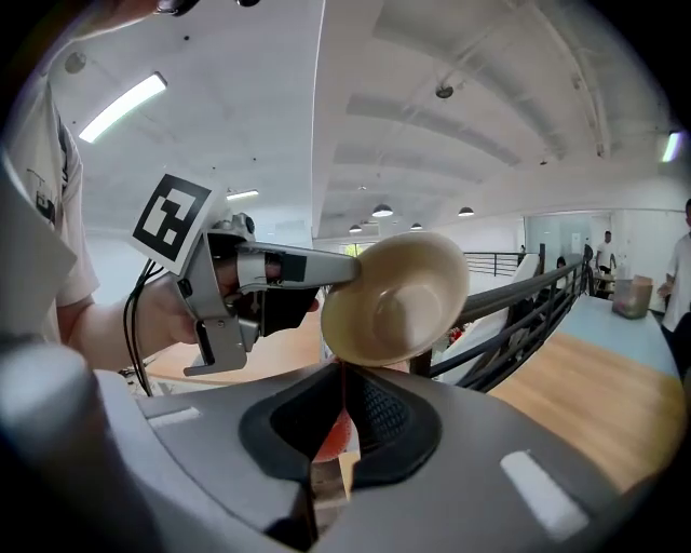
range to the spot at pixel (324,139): 1.1 m
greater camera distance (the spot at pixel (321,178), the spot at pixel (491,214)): The spot at pixel (491,214)
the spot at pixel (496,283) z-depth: 4.7 m
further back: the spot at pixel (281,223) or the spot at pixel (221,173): The spot at pixel (281,223)
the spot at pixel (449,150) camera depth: 3.1 m
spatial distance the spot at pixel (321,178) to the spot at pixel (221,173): 3.6 m
